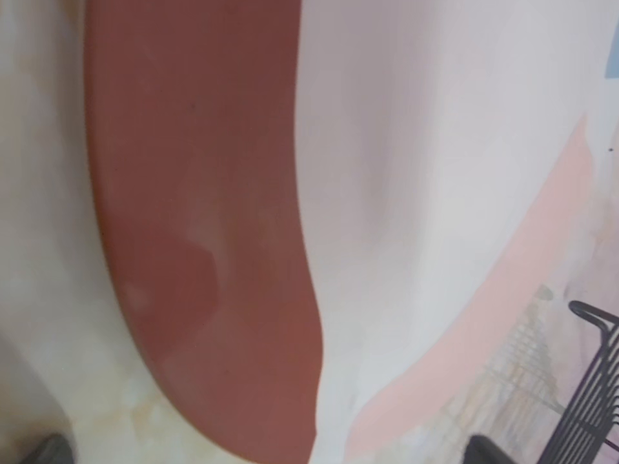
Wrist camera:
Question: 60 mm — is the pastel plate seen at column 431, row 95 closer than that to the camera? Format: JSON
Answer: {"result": false}

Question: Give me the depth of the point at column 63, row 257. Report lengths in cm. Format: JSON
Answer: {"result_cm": 7.8}

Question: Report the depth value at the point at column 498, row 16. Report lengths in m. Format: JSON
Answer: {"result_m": 0.137}

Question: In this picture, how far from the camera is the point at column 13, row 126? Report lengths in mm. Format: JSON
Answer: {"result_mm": 66}

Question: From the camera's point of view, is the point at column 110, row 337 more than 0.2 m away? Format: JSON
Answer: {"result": false}

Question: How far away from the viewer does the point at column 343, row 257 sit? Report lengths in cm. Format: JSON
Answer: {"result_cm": 13.3}

